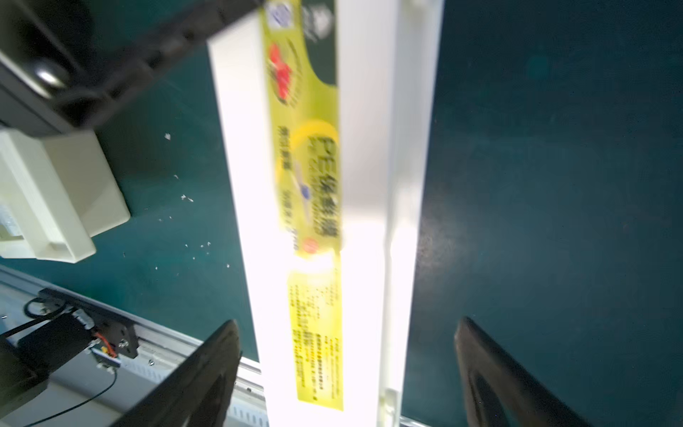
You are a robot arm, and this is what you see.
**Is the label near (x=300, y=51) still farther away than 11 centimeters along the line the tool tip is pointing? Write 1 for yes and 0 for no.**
0

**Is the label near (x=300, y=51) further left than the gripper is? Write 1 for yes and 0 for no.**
1

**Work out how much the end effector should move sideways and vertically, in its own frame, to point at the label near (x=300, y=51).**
1.8 centimeters to the left / 9.7 centimeters up

